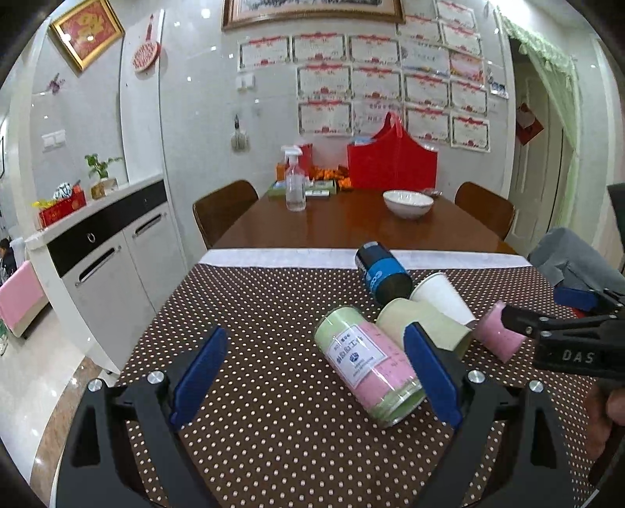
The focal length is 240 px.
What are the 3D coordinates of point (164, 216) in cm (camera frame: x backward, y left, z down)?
(-125.8, 92.5, -28.0)

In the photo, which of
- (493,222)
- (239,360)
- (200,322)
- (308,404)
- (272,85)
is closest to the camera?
(308,404)

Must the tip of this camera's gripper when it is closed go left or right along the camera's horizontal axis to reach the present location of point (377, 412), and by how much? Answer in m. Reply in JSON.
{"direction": "right", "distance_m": 0.055}

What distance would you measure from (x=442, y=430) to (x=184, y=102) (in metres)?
1.635

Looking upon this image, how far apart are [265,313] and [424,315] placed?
233 millimetres

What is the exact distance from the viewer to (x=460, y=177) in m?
1.143

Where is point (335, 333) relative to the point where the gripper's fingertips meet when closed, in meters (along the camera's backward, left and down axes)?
(-0.113, -0.022, 0.041)

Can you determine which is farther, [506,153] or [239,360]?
[506,153]

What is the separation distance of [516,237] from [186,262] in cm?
291.2

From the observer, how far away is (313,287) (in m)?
0.420

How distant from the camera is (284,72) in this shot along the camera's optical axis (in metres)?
0.940

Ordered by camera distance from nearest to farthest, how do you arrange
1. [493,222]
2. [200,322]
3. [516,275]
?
[200,322] → [516,275] → [493,222]

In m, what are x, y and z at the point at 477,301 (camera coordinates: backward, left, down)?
(-0.354, -0.291, 0.070)

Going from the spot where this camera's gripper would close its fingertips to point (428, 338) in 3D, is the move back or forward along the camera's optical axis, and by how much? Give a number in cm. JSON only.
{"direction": "back", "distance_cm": 3.7}

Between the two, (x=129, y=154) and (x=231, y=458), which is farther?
(x=129, y=154)

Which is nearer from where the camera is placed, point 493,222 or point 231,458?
point 231,458

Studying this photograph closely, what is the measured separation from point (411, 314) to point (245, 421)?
22.0cm

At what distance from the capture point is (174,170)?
122.2 centimetres

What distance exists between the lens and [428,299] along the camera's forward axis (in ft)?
0.971

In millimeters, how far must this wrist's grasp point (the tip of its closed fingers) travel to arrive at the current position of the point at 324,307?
244

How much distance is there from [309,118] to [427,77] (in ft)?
2.282

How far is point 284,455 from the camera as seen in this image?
17.7 cm

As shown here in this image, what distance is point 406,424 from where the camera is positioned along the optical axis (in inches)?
7.80

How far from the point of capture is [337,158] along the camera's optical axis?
1166 mm

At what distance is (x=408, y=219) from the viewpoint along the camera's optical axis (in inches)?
27.73

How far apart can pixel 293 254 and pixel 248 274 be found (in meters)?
0.115

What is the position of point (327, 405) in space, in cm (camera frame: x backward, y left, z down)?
(-22.9, -1.4, 15.6)
